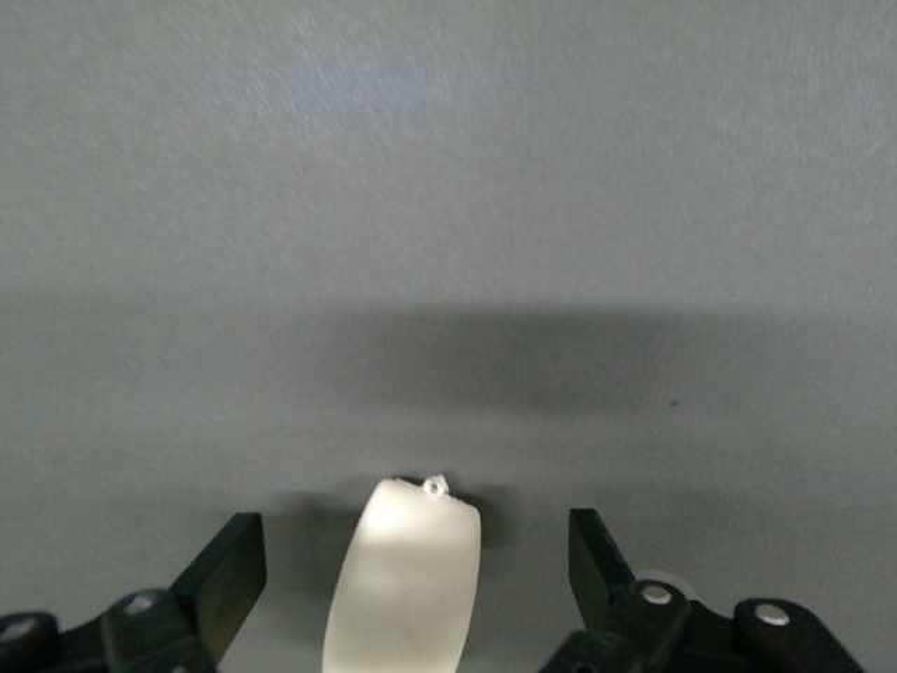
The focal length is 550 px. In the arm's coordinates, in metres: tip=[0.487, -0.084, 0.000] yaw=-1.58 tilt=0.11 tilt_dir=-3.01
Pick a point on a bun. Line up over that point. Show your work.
Bun: at (404, 578)
Spot straight below the gripper: (418, 547)
Offset right in the picture ≈ -0.002 m
Offset up in the picture ≈ 0.005 m, ignoring height (the point only appears below the landing spot because of the viewpoint)
Picture right, in the arm's axes = (cos(yaw), sin(yaw)) = (cos(-1.58), sin(-1.58)) = (-0.009, -1.000)
Picture up, in the arm's axes = (-sin(yaw), cos(yaw)) = (1.000, -0.009)
Move = offset right × picture right + offset up × picture up = -0.002 × (-0.009, -1.000) + 0.005 × (1.000, -0.009) = (0.005, 0.002) m
Goal = tip + move = (0.487, -0.084) + (0.005, 0.002) = (0.492, -0.082) m
Distance to move = √(0.005² + 0.002²) = 0.005 m
Lined up before moving (within 0.02 m)? 0.005 < 0.02, so yes
